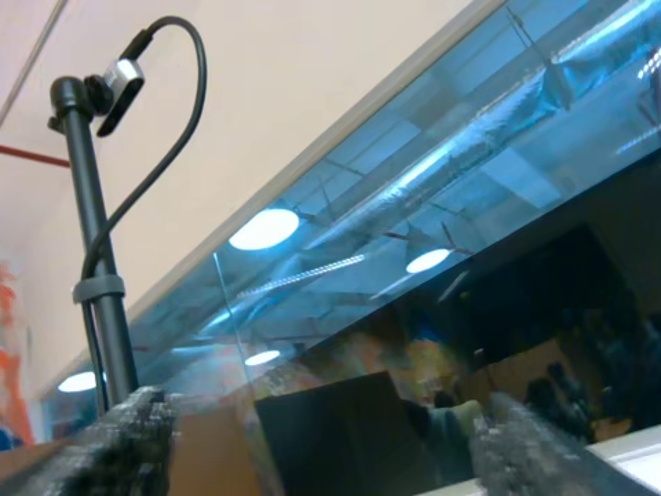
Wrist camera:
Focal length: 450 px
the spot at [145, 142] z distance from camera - 1.8 m.
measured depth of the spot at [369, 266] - 1.3 m.
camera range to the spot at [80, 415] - 2.3 m.
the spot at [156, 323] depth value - 1.9 m.
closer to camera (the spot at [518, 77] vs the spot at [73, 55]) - The spot at [518, 77].
